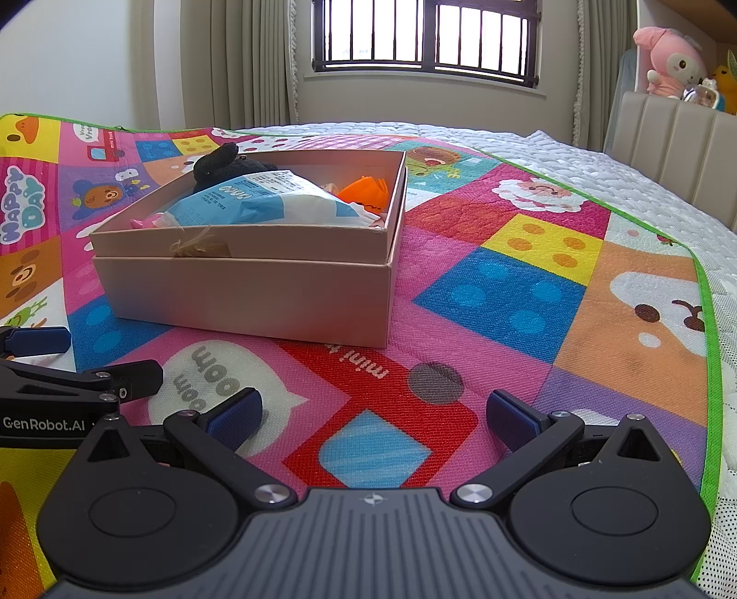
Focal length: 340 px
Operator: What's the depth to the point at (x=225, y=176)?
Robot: 25.0 cm
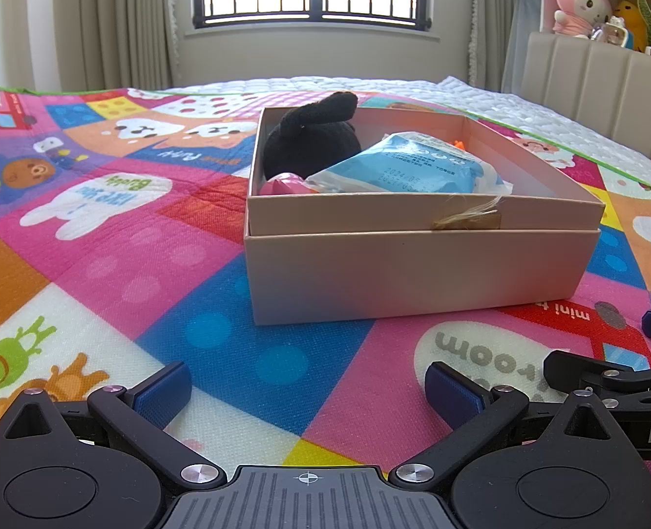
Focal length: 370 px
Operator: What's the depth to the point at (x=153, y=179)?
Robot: 33.2 cm
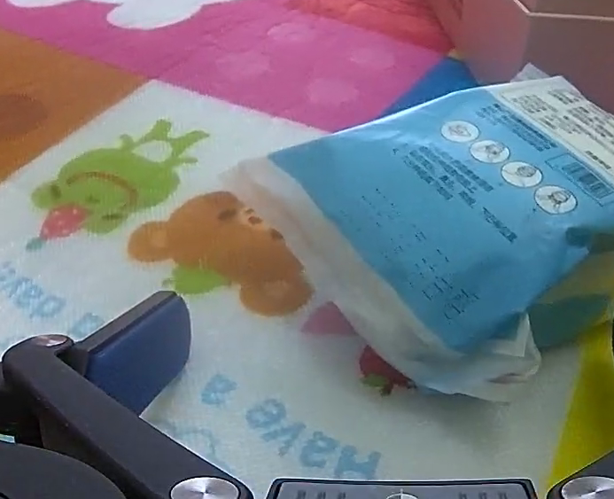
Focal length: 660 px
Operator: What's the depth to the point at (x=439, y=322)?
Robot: 13.1 cm
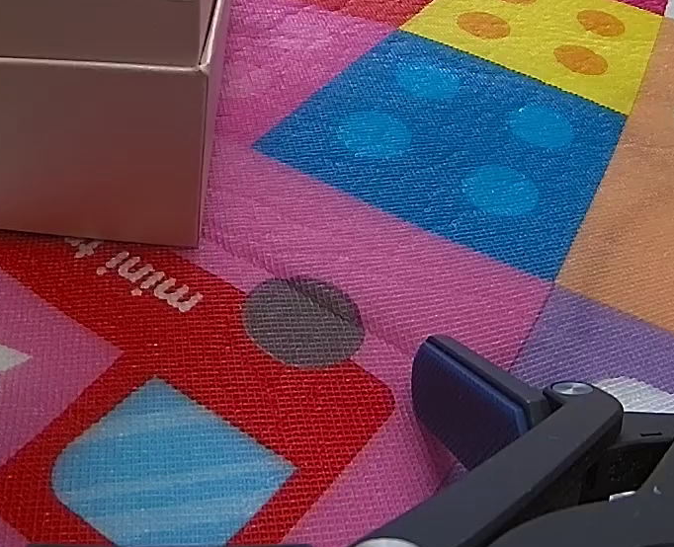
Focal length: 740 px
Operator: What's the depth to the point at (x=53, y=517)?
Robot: 12.1 cm
